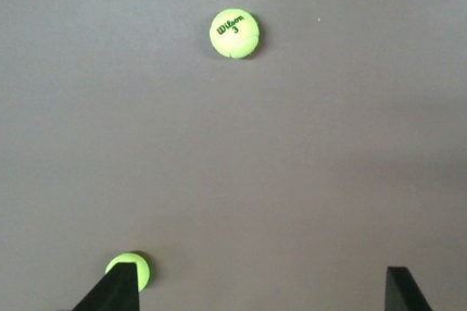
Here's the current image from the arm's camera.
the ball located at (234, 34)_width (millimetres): 67
